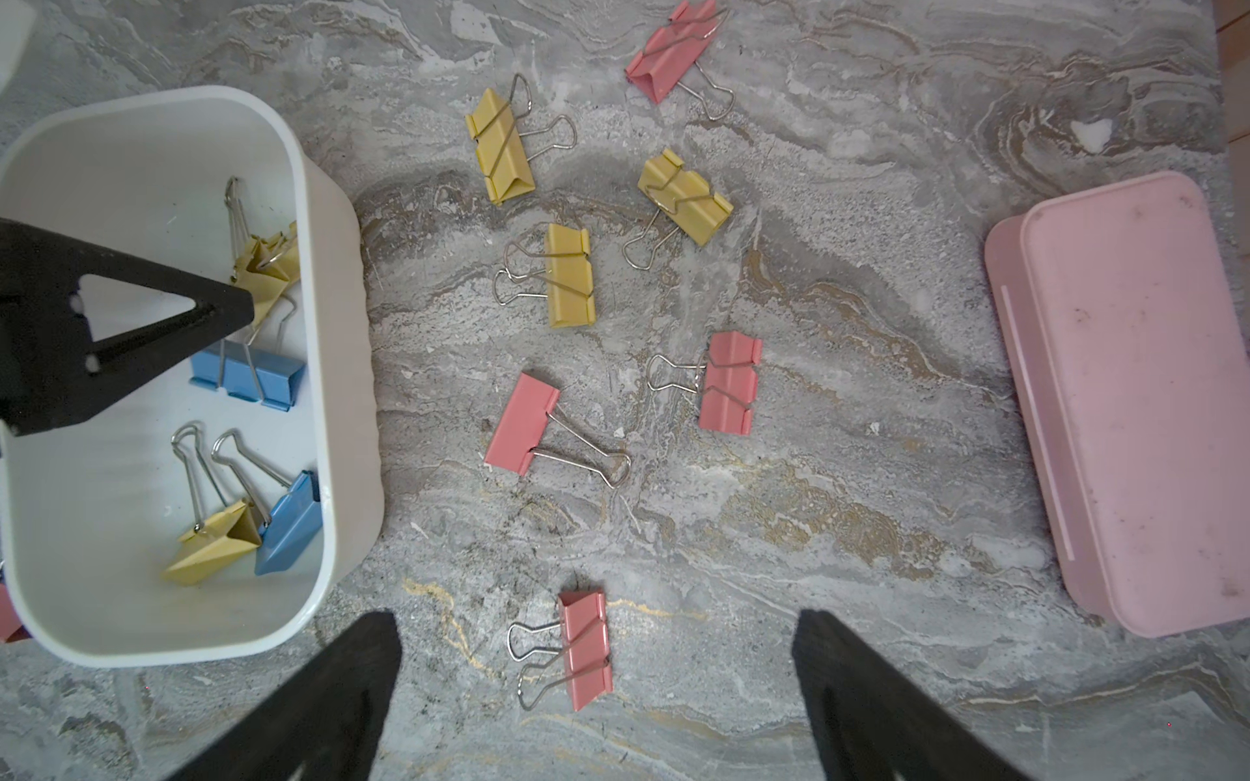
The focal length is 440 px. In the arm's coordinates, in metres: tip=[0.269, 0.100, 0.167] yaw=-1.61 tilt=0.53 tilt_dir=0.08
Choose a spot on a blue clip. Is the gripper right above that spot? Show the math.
Blue clip: pixel (245, 375)
Where the gripper would land: (621, 497)
Offset right in the image ≈ -0.215 m
Offset up in the image ≈ 0.063 m
Image right, in the arm's axes = (cos(yaw), sin(yaw)) = (cos(-1.61), sin(-1.61)) = (-0.039, -0.999)
Image up, in the arm's axes = (-sin(yaw), cos(yaw)) = (0.999, -0.039)
Move = offset right × image right + offset up × image up = -0.215 × (-0.039, -0.999) + 0.063 × (0.999, -0.039) = (0.071, 0.212) m
Target = tip + move = (0.269, 0.100) + (0.071, 0.212) = (0.340, 0.312) m
Distance to move = √(0.071² + 0.212²) = 0.224 m
Lined up (within 0.02 m)? 0.224 ≥ 0.02, so no
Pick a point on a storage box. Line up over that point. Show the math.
Storage box: pixel (352, 405)
Where the gripper would land: (621, 497)
Offset right in the image ≈ -0.138 m
Offset up in the image ≈ 0.048 m
Image right, in the arm's axes = (cos(yaw), sin(yaw)) = (cos(-1.61), sin(-1.61)) = (-0.039, -0.999)
Image up, in the arm's axes = (-sin(yaw), cos(yaw)) = (0.999, -0.039)
Move = offset right × image right + offset up × image up = -0.138 × (-0.039, -0.999) + 0.048 × (0.999, -0.039) = (0.053, 0.136) m
Target = tip + move = (0.269, 0.100) + (0.053, 0.136) = (0.322, 0.236) m
Distance to move = √(0.053² + 0.136²) = 0.146 m
Already lined up (within 0.02 m)? 0.146 ≥ 0.02, so no
